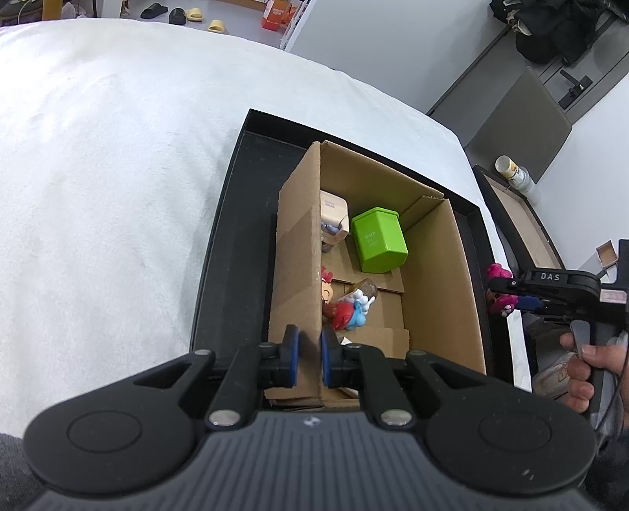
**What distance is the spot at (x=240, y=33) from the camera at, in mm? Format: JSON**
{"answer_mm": 1380}

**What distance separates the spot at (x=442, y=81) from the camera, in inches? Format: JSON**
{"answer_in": 51.6}

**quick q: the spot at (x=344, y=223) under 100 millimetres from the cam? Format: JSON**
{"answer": false}

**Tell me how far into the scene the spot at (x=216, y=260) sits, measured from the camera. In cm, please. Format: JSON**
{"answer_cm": 24.2}

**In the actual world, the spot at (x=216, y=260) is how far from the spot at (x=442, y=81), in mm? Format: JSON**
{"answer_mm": 1696}

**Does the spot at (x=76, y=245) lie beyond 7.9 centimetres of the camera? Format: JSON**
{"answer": true}

